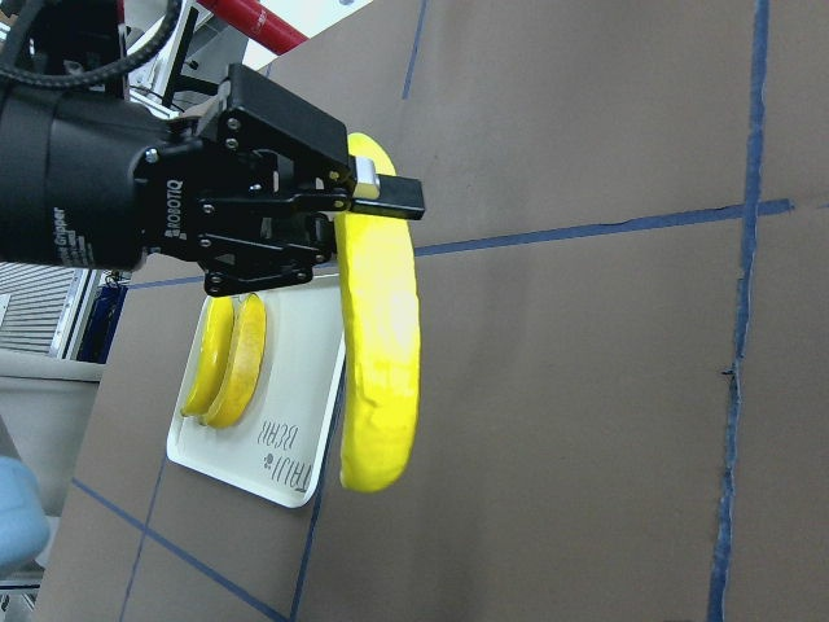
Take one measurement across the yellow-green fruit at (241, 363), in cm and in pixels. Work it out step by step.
Real size ~ 17.3 cm
Opposite edges: (220, 426), (263, 303)
Size in pixels = sqrt((263 - 220)**2 + (426 - 303)**2) = 130 px
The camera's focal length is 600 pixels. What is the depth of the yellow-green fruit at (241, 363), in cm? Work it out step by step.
Distance = focal length * real size / size in pixels = 600 * 17.3 / 130 = 79.8 cm
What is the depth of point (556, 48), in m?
0.573
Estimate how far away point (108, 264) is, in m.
0.254
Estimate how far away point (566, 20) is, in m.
0.573
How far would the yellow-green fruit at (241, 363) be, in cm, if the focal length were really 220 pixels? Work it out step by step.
Distance = focal length * real size / size in pixels = 220 * 17.3 / 130 = 29.3 cm
